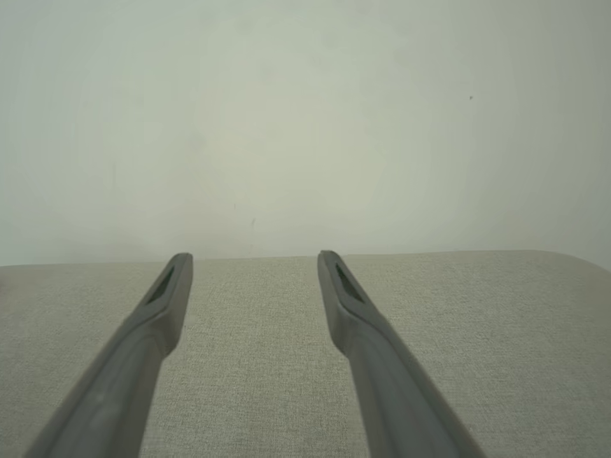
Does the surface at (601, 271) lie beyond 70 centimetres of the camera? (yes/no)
No.
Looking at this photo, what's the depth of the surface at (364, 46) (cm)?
52.1
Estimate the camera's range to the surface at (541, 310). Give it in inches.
12.9
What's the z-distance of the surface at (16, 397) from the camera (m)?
0.219
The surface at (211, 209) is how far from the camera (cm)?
61.3
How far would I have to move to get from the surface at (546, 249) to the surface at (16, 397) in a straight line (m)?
0.817
